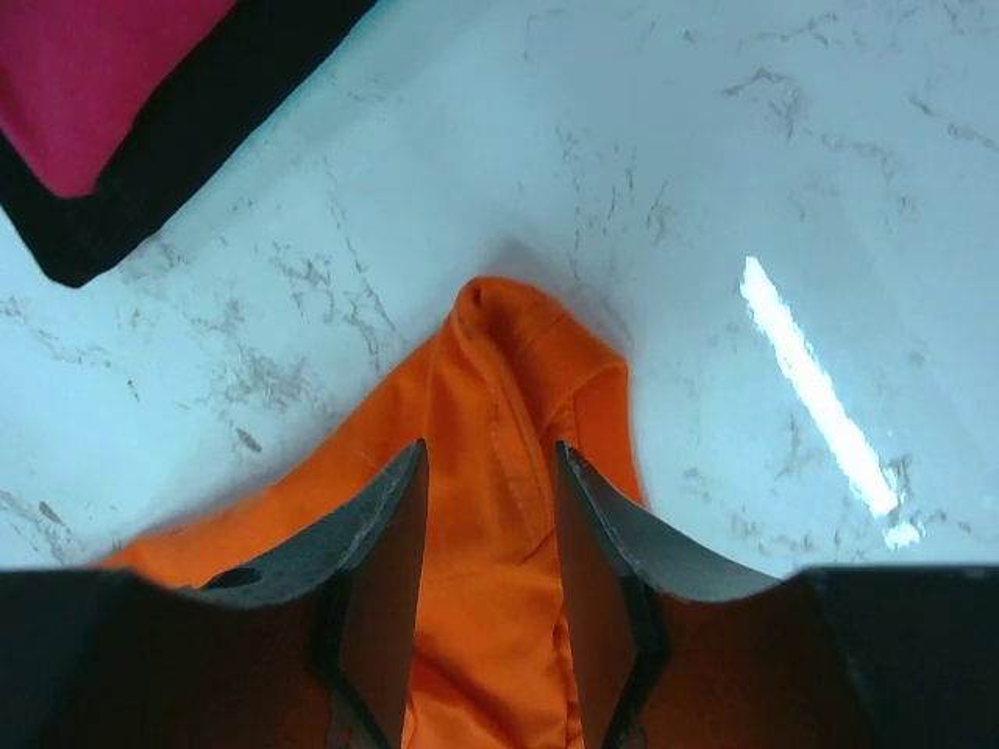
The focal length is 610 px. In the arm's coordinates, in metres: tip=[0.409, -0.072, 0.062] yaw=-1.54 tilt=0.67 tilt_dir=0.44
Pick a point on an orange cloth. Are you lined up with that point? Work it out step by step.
Orange cloth: at (511, 378)
Where the gripper would land, going straight down: (520, 422)
Offset right in the image ≈ -0.004 m
Offset up in the image ≈ 0.013 m
Image right, in the arm's axes = (cos(yaw), sin(yaw)) = (cos(-1.54), sin(-1.54)) = (0.031, -1.000)
Image up, in the arm's axes = (-sin(yaw), cos(yaw)) = (1.000, 0.031)
Move = offset right · image right + offset up · image up = -0.004 · (0.031, -1.000) + 0.013 · (1.000, 0.031) = (0.013, 0.004) m
Target = tip + move = (0.409, -0.072) + (0.013, 0.004) = (0.422, -0.068) m
Distance to move = √(0.013² + 0.004²) = 0.014 m
Lined up (within 0.02 m)? 0.014 < 0.02, so yes
